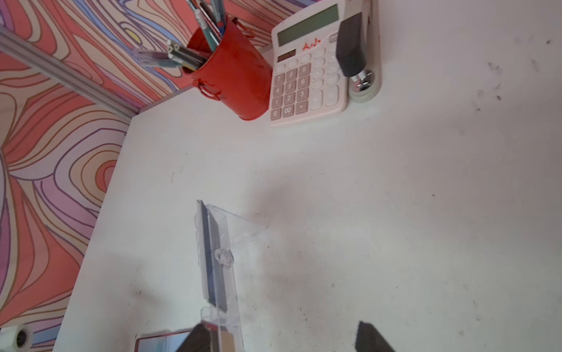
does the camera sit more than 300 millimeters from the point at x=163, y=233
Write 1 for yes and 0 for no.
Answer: 1
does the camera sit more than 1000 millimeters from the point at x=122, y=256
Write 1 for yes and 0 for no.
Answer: 0
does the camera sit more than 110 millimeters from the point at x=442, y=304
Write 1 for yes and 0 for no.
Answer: 1
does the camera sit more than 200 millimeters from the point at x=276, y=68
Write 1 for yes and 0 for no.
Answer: 1
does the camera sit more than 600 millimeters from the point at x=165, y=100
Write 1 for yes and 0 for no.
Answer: 1
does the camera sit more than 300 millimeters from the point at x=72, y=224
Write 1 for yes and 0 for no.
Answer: 1
